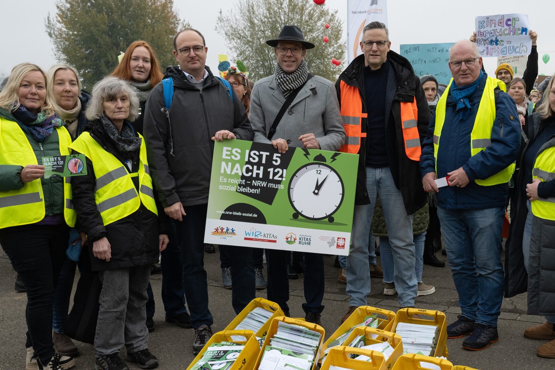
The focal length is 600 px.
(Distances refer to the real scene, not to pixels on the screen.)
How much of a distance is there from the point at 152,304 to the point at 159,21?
38742 millimetres

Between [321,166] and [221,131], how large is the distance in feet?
2.58

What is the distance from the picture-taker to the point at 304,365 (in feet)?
11.9

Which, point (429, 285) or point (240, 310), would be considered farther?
point (429, 285)

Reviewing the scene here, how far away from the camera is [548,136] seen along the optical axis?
4.24 m

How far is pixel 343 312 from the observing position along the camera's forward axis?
5.68m

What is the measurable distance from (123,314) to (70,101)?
1.66 meters

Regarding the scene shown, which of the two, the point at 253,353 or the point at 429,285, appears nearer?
the point at 253,353

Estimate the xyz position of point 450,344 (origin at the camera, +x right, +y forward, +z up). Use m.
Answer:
(1.39, 4.65, -1.28)

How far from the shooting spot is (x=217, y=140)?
454cm

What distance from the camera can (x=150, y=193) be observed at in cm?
453

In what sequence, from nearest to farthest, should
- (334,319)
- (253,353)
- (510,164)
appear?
1. (253,353)
2. (510,164)
3. (334,319)

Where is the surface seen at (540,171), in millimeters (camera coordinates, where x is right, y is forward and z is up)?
(1913, 4204, 106)

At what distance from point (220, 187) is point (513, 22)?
809 centimetres

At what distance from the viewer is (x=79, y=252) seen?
4413 mm

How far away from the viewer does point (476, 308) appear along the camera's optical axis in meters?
4.77

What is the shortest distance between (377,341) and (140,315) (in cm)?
188

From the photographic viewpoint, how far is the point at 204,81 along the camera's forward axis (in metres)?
4.73

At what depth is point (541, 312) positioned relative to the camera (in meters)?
4.16

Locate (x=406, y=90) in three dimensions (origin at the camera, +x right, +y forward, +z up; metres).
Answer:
(1.05, 4.84, 0.77)

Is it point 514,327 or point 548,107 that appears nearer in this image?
point 548,107

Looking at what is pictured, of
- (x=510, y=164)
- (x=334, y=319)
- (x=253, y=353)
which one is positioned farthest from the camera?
(x=334, y=319)

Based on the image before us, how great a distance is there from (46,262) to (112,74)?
6.18ft
